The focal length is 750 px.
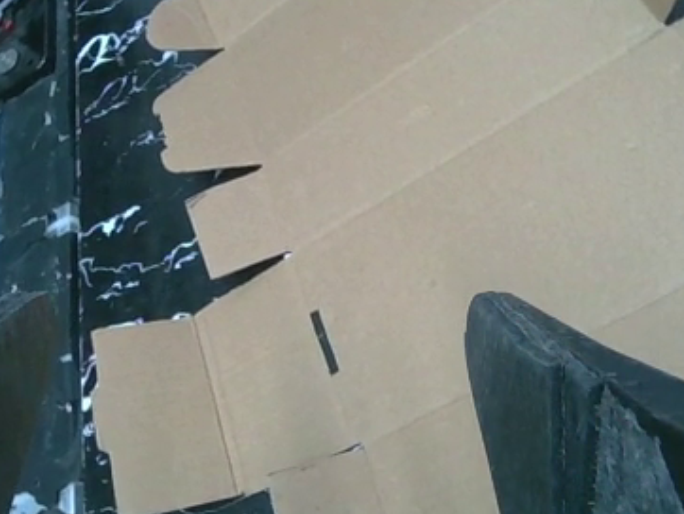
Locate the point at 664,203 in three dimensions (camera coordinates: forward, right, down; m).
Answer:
(0.267, 0.113, -0.019)

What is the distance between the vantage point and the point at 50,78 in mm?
482

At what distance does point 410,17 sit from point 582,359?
0.275 meters

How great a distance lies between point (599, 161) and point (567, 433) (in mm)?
201

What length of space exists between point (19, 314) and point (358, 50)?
261 mm

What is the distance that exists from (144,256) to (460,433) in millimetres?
190

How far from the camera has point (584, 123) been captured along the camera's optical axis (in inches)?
11.45

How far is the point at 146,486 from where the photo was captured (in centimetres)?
29.6

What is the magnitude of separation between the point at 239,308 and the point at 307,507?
0.325 ft

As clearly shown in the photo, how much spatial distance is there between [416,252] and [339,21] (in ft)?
0.443

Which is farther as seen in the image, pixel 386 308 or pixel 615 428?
pixel 386 308

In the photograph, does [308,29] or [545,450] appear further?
[308,29]

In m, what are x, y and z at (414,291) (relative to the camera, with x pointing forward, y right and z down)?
(0.301, 0.029, 0.014)

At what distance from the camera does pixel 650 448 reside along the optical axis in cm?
8.2

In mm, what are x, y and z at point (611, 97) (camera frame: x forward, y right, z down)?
(290, 103, -62)

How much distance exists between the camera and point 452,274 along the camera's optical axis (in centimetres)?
29.5

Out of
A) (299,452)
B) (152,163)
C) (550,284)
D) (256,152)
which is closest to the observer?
(550,284)

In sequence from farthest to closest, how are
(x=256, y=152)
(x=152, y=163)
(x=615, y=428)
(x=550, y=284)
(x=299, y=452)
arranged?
(x=152, y=163) > (x=256, y=152) > (x=299, y=452) > (x=550, y=284) > (x=615, y=428)

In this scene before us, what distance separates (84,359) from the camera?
0.376m

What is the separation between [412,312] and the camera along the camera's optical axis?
0.298 meters

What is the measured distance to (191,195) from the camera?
378mm

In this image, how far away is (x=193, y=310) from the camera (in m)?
0.352

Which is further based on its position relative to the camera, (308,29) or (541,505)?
(308,29)
